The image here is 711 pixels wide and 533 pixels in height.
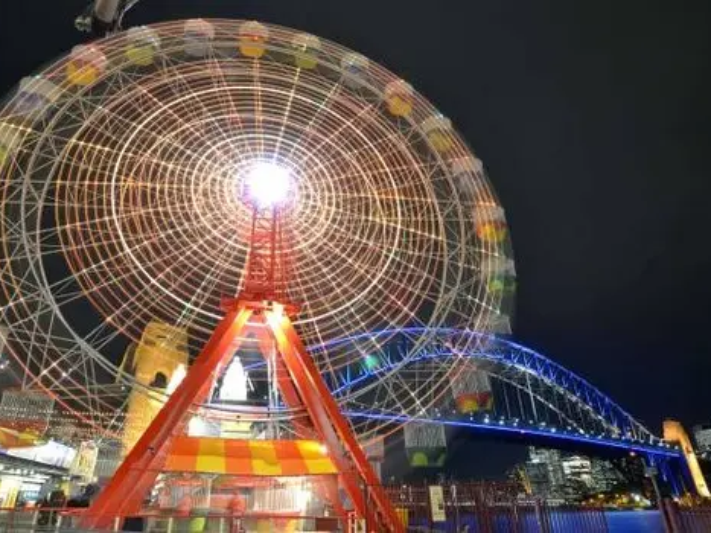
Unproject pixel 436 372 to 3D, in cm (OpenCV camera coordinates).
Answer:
(302, 399, 2000)

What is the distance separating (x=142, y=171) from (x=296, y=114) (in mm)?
6232

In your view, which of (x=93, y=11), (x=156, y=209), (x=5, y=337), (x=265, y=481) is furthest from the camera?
(x=265, y=481)

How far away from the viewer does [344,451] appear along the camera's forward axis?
17.0m

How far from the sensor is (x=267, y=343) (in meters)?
19.7

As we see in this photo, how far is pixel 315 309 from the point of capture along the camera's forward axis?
2248cm

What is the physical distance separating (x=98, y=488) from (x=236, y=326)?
23.9 meters

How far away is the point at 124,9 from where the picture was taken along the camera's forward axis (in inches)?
586

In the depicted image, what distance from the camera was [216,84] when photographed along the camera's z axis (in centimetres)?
1872

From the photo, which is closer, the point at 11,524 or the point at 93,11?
the point at 11,524

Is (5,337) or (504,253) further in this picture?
(504,253)

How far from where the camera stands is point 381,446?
21.8 metres

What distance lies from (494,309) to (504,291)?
2.70 ft

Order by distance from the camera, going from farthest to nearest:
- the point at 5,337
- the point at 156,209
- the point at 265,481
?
the point at 265,481 > the point at 156,209 > the point at 5,337

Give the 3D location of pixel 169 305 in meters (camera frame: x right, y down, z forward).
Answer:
(-7.29, 1.52, 20.06)

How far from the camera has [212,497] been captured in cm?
2566

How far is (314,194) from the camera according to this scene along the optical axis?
2178cm

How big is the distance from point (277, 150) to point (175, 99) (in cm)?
422

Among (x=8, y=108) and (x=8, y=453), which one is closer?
(x=8, y=108)

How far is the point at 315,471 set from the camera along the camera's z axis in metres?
20.4

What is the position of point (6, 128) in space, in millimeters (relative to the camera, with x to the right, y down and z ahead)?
(-11208, -4440, 16052)

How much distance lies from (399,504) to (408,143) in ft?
43.9

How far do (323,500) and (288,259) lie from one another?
37.9 ft
